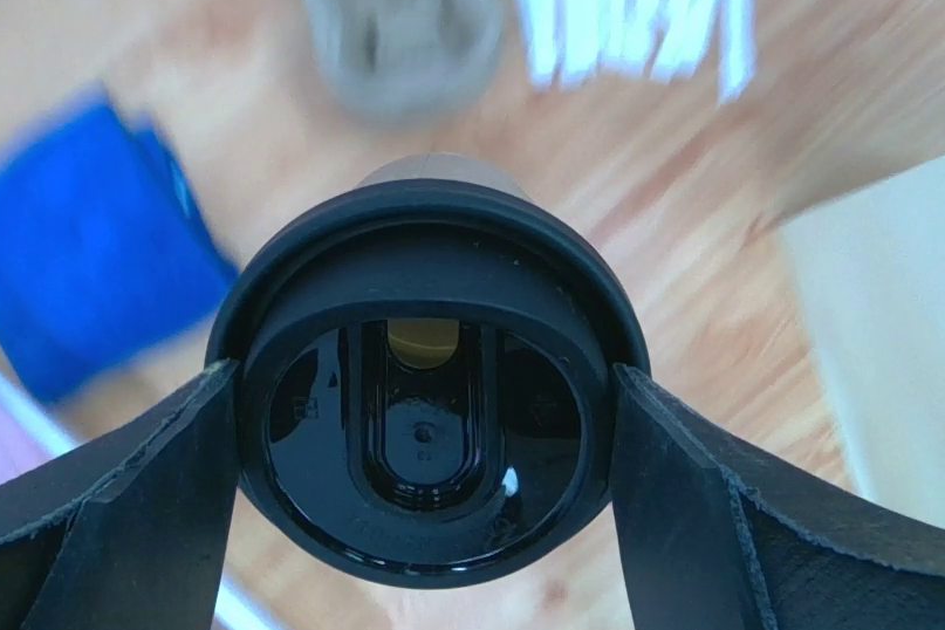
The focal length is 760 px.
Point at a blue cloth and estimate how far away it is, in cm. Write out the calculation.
Position in the image: (95, 268)
Edge pixels: (27, 146), (142, 349)
Span in pixels = sqrt((142 - 27)^2 + (349 - 146)^2) = 233 px
Real span: about 15.7 cm
Depth = focal length * real span / span in pixels = 760 * 15.7 / 233 = 51.2 cm
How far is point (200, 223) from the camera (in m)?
0.504
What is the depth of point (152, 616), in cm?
9.5
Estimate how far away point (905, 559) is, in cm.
6.0
